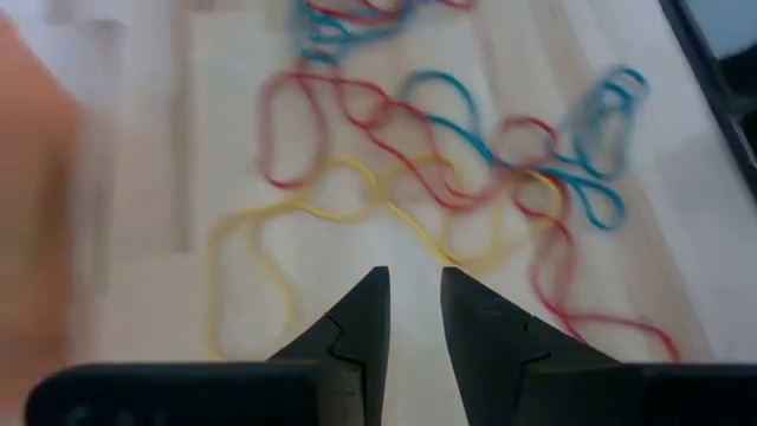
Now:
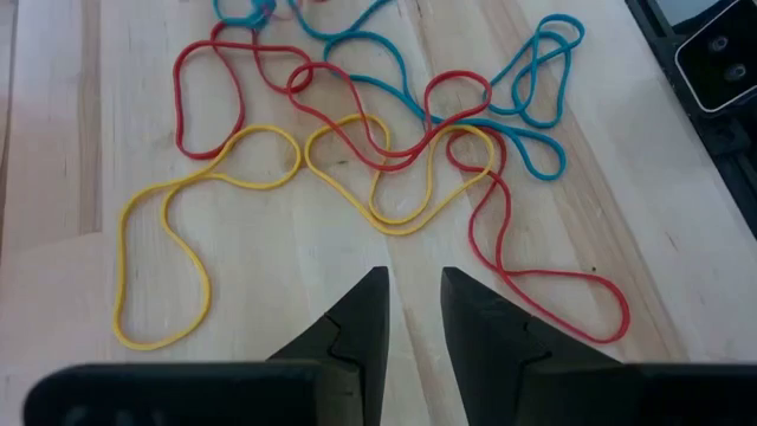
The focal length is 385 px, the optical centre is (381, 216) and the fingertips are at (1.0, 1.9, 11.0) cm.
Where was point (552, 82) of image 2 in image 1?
[615, 134]
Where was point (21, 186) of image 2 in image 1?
[123, 203]
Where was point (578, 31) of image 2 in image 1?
[641, 85]
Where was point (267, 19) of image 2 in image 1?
[348, 53]
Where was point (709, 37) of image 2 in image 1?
out of view
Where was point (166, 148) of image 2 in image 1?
[253, 175]
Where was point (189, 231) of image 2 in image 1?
[276, 256]
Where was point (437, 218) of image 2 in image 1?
[503, 260]
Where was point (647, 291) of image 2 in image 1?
[698, 343]
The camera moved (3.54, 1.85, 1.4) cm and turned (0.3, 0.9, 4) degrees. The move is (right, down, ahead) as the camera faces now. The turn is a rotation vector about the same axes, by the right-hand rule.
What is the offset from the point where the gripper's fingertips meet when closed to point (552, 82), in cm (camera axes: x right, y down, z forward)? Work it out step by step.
Match in image 1: (615, 134)
Lens distortion: small
Corrected for the turn = (615, 134) rotated by (-0.3, -0.9, -4) degrees = (600, 121)
Shift in x = 600 - 552 = 48 px
Pixels from centre = 600 - 381 = 219 px
Depth = (focal length * move right - pixels from centre * move ahead) / shift = (385 * 3.54 - 219 * 1.4) / 48 = (1362.9 - 306.6) / 48 = 1056.3 / 48 = 22.0 cm
Right of the camera = (x - centre x) * depth / focal length = (552 - 381) * 22.0 / 385 = 9.8 cm
Down from the camera = (y - centre y) * depth / focal length = (82 - 216) * 22.0 / 385 = -7.7 cm
From the fingertips = (right, down, depth) - fingertips = (9.8, -7.7, 22.0) - (1.0, 1.9, 11.0) = (8.8, -9.6, 11.0) cm
If I closed now, would that point be between the fingertips? no
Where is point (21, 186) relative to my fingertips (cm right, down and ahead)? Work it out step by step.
Match in image 1: (123, 203)
Lens distortion: small
Corrected for the turn = (123, 203) rotated by (-0.3, -0.9, -4) degrees = (114, 223)
Shift in x = 114 - 21 = 93 px
Pixels from centre = 114 - 381 = -267 px
Depth = (focal length * move right - pixels from centre * move ahead) / shift = (385 * 3.54 - (-267) * 1.4) / 93 = (1362.9 - (-373.8)) / 93 = 1736.7 / 93 = 18.7 cm
Right of the camera: about -17.8 cm
Down from the camera: about -1.5 cm
From the fingertips = (right, down, depth) - fingertips = (-17.8, -1.5, 18.7) - (1.0, 1.9, 11.0) = (-18.8, -3.4, 7.7) cm
If I closed now, would that point be between the fingertips? no
